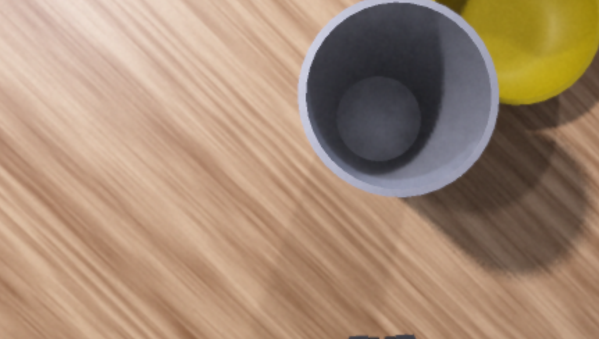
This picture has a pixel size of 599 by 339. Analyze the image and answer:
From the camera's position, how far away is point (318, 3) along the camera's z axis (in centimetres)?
33.2

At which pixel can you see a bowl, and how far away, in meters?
(526, 7), 0.320 meters

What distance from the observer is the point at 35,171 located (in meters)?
0.344

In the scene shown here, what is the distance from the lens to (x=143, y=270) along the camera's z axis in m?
0.340

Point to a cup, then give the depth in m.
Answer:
[398, 95], 0.326 m

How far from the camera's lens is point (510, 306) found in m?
0.326

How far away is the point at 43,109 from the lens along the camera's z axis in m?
0.343

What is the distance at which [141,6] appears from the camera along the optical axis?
33.9cm

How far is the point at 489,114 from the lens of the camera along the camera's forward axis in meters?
0.215
